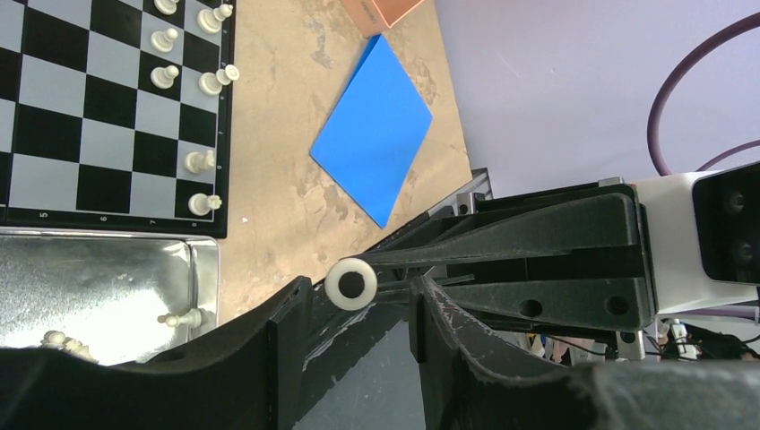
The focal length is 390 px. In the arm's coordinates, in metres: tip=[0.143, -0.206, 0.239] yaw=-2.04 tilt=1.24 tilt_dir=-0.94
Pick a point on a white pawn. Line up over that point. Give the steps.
White pawn: at (210, 17)
Going straight down, the gripper lands at: (365, 283)
Gap right in the picture ≈ 0.027 m (measured in the arm's xy plane; from this camera angle, the point appears left of the landing spot)
Gap up in the picture ≈ 0.227 m
Picture right, in the arm's axes = (cos(yaw), sin(yaw)) = (cos(-2.04), sin(-2.04)) = (-0.452, -0.892)
Picture up, in the arm's axes = (-sin(yaw), cos(yaw)) = (0.892, -0.452)
Move = gap right × picture right + gap up × picture up = 0.027 × (-0.452, -0.892) + 0.227 × (0.892, -0.452) = (0.190, -0.127) m
Goal = tip + move = (0.143, -0.206) + (0.190, -0.127) = (0.333, -0.333) m
Distance to move = √(0.190² + (-0.127)²) = 0.229 m
Lined up already (within 0.02 m)? 0.229 ≥ 0.02, so no
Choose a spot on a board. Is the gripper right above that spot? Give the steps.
Board: at (101, 133)
Going straight down, the gripper lands at: (365, 283)
Gap right in the picture ≈ -0.035 m
Gap up in the picture ≈ 0.104 m
Picture right, in the arm's axes = (cos(yaw), sin(yaw)) = (cos(-2.04), sin(-2.04)) = (-0.452, -0.892)
Picture up, in the arm's axes = (-sin(yaw), cos(yaw)) = (0.892, -0.452)
Move = gap right × picture right + gap up × picture up = -0.035 × (-0.452, -0.892) + 0.104 × (0.892, -0.452) = (0.109, -0.016) m
Goal = tip + move = (0.143, -0.206) + (0.109, -0.016) = (0.252, -0.222) m
Distance to move = √(0.109² + (-0.016)²) = 0.110 m
Lined up (within 0.02 m)? 0.110 ≥ 0.02, so no
